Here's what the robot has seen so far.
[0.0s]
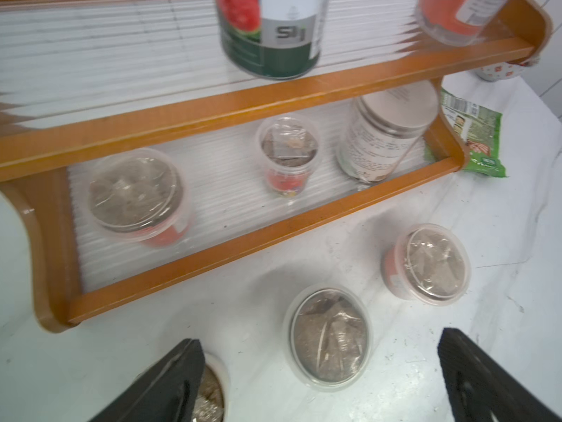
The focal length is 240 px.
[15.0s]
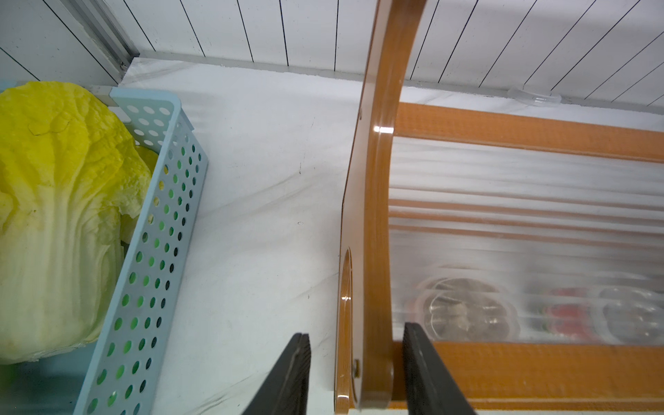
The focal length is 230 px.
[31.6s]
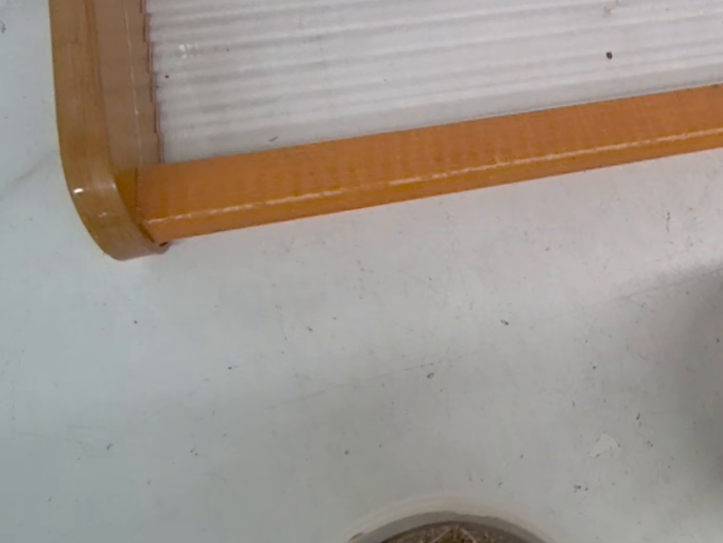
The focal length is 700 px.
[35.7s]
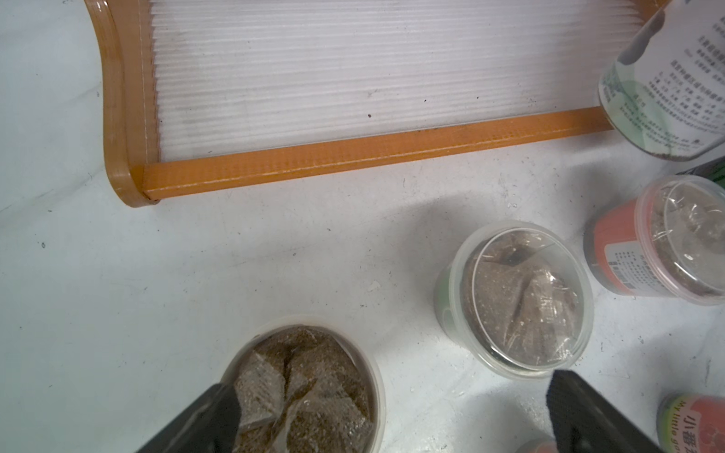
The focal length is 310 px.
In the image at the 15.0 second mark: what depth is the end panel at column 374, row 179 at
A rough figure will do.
3 in or so.
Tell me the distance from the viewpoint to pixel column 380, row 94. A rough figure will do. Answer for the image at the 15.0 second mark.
Close to 3 in.
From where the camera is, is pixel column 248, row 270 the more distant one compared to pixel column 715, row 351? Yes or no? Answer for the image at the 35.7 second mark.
no
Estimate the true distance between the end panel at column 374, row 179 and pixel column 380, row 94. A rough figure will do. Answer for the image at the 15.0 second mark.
Roughly 1 in in a straight line.
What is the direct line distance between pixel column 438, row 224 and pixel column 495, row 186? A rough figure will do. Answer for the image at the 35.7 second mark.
About 2 in.
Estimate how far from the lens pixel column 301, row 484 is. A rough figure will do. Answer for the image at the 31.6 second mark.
Depth: 8 in.
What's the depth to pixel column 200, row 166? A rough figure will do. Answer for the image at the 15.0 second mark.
Approximately 11 in.
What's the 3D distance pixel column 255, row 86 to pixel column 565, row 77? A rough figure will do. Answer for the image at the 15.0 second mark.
It's about 20 in.
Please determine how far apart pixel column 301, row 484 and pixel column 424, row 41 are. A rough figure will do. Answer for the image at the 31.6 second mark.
Roughly 6 in in a straight line.
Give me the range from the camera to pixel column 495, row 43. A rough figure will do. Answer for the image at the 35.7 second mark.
Close to 11 in.
